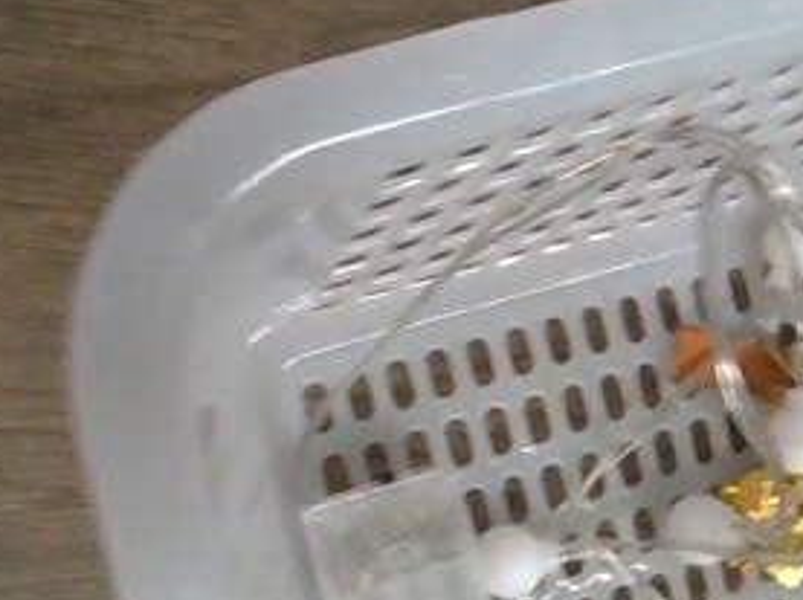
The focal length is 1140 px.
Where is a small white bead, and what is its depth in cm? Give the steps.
Position in the image: (514, 560)
Edge pixels: (481, 589), (533, 537)
Span in the image = sqrt((533 - 481)**2 + (589 - 537)**2) = 74 px
Physical span ~ 1.6 cm
Depth = focal length * physical span / span in the image = 1140 * 1.6 / 74 = 24.6 cm
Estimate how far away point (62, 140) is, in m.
0.239
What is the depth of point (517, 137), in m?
0.165
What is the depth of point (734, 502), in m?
0.262
